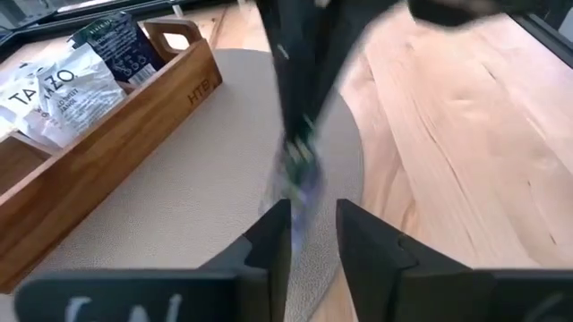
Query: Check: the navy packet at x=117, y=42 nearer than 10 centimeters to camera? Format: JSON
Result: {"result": false}
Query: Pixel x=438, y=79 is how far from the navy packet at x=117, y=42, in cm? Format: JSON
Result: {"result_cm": 29}
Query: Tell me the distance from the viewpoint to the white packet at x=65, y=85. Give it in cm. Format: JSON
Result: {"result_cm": 21}
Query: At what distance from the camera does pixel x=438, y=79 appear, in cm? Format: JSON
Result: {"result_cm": 25}
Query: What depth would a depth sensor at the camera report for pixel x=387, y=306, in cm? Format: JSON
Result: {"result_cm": 6}
